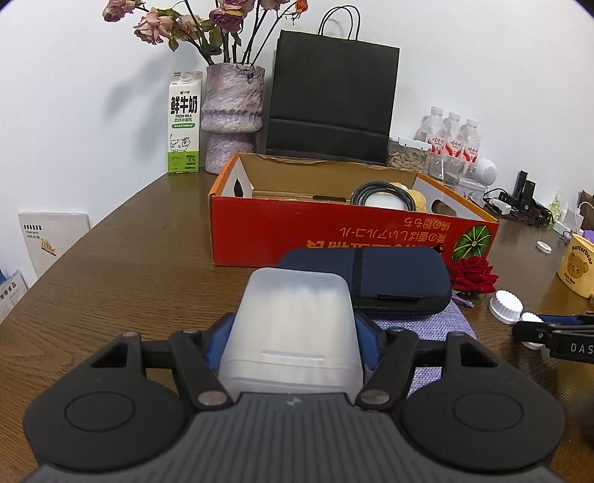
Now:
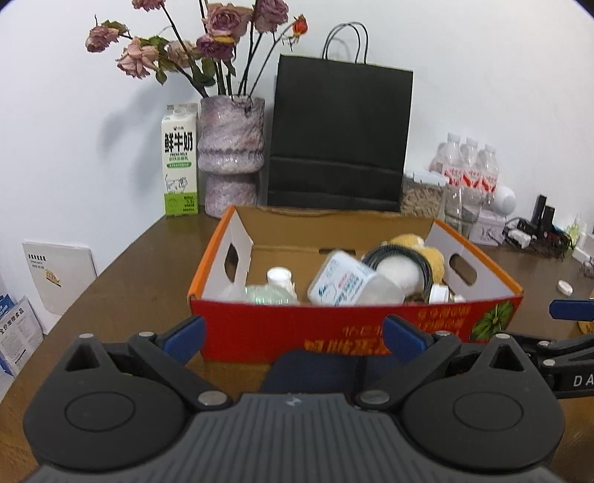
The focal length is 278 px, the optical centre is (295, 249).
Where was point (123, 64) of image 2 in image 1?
[141, 30]
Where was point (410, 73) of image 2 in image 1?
[397, 49]
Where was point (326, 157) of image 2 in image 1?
[319, 120]
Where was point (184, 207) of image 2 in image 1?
[185, 165]
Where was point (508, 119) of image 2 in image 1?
[490, 98]
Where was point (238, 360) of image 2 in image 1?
[246, 263]
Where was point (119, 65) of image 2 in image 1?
[136, 31]
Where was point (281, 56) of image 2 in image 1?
[282, 31]
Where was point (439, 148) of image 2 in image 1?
[423, 120]
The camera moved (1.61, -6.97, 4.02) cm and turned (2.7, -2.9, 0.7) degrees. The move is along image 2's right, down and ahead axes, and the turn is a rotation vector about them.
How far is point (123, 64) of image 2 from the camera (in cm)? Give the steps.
Match in image 1: (141, 30)
Lens distortion: too large to triangulate
Estimated depth ≈ 30.0 cm
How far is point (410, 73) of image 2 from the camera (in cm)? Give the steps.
Match in image 1: (397, 49)
Lens distortion: too large to triangulate
Estimated depth ≈ 40.5 cm
